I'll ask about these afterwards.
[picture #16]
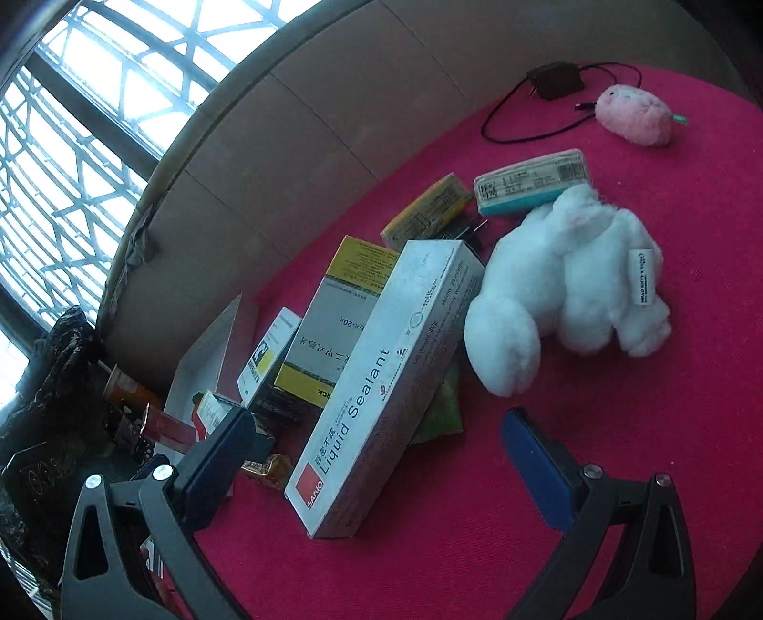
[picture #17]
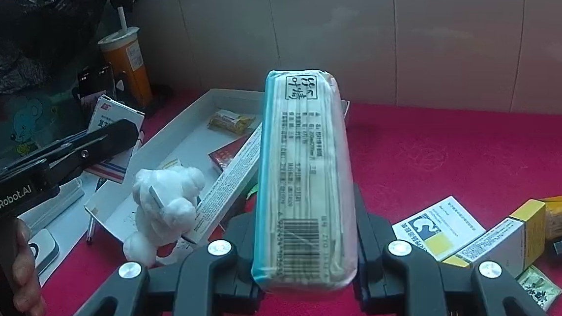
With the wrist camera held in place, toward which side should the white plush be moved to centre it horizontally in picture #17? right
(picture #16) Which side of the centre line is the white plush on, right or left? right
